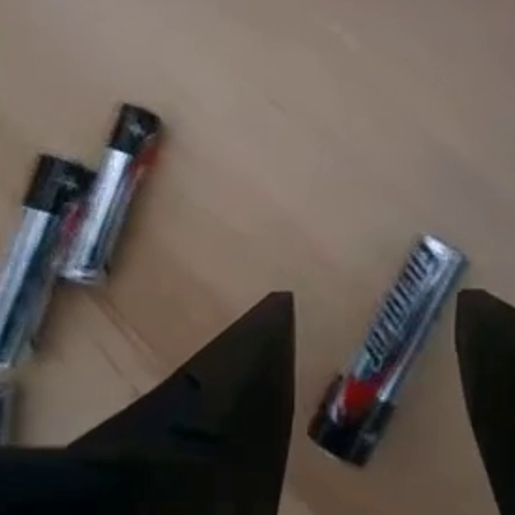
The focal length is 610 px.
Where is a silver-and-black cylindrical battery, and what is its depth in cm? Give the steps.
Location: (386, 353)
Edges: (333, 453), (439, 240)
Size in pixels = √((439 - 333)² + (453 - 240)²) = 238 px
True size ≈ 4.9 cm
Depth = focal length · true size / size in pixels = 610 · 4.9 / 238 = 12.6 cm
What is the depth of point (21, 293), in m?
0.14
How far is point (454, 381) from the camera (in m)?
0.13
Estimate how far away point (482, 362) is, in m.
0.09
